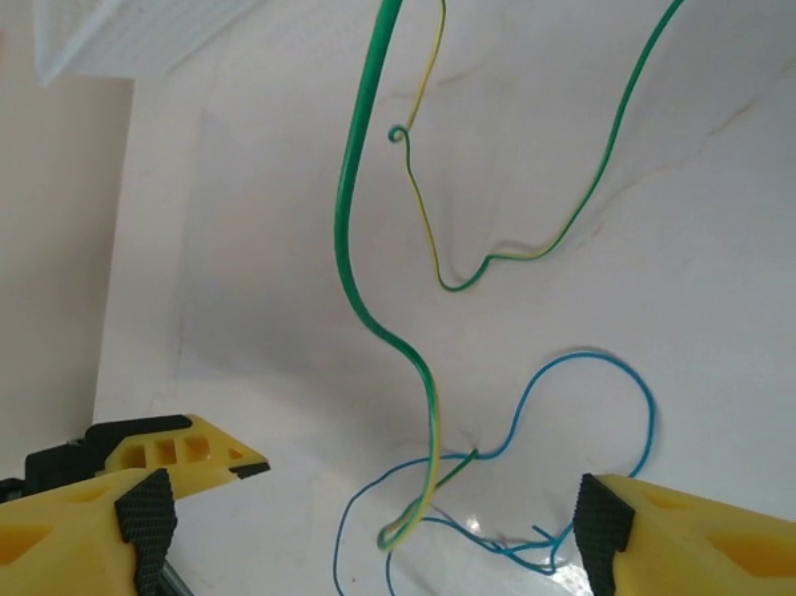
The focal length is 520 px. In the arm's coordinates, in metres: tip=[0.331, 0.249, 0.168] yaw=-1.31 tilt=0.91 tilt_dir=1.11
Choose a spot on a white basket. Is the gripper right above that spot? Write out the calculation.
White basket: at (117, 33)
Spot straight below the gripper: (644, 421)
Offset right in the picture ≈ -0.330 m
Offset up in the picture ≈ 0.265 m
Picture right, in the arm's axes = (cos(yaw), sin(yaw)) = (cos(-1.31), sin(-1.31)) = (0.258, -0.966)
Picture up, in the arm's axes = (-sin(yaw), cos(yaw)) = (0.966, 0.258)
Move = offset right × picture right + offset up × picture up = -0.330 × (0.258, -0.966) + 0.265 × (0.966, 0.258) = (0.171, 0.387) m
New position = tip + move = (0.331, 0.249) + (0.171, 0.387) = (0.502, 0.636) m
Distance to move = √(0.171² + 0.387²) = 0.423 m
Lined up (within 0.02 m)? 0.423 ≥ 0.02, so no
